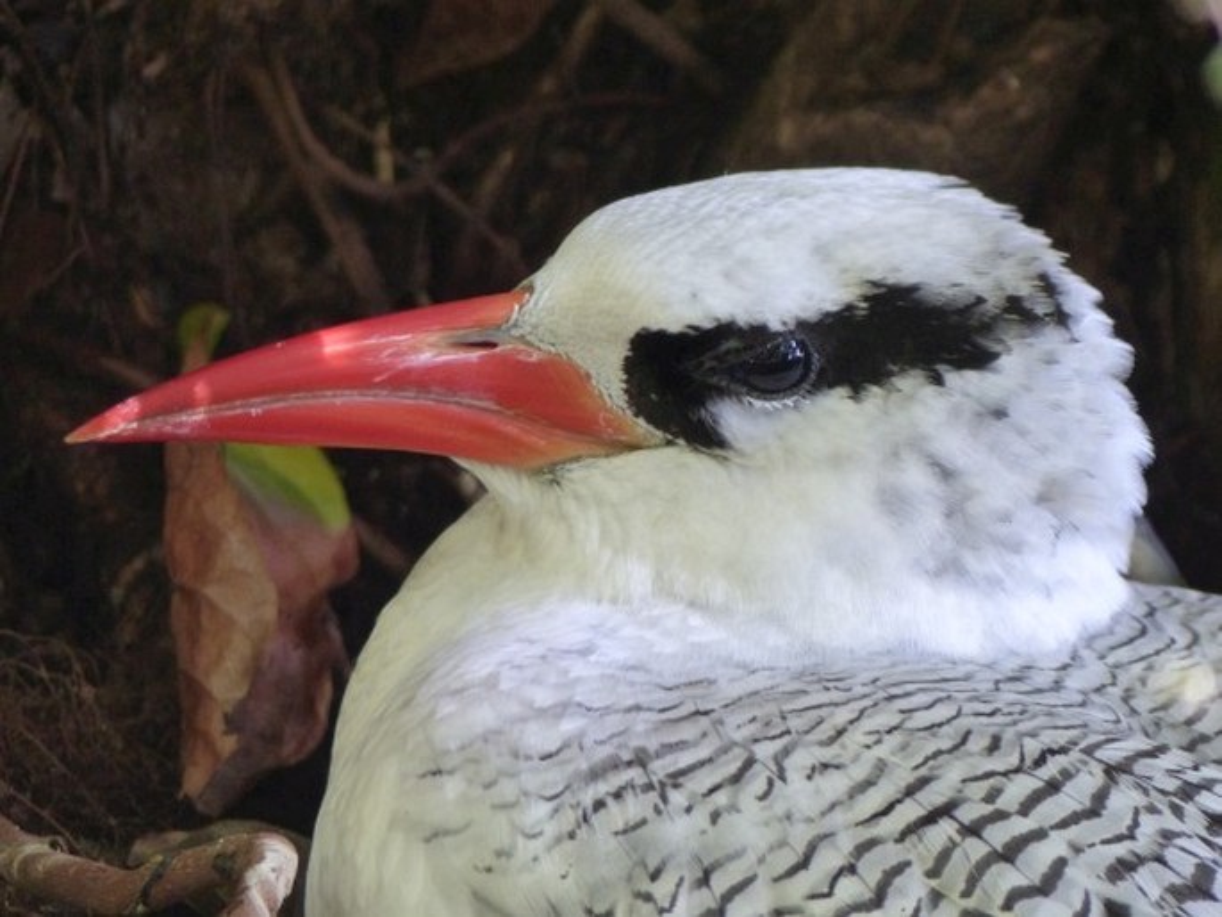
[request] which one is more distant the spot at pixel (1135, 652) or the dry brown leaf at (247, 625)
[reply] The dry brown leaf at (247, 625)
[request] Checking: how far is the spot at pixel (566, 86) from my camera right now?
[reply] About 296 millimetres
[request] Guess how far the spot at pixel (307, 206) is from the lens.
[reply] About 293 millimetres
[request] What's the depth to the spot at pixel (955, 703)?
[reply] About 227 millimetres
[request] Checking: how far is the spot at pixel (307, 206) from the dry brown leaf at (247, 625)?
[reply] About 51 millimetres
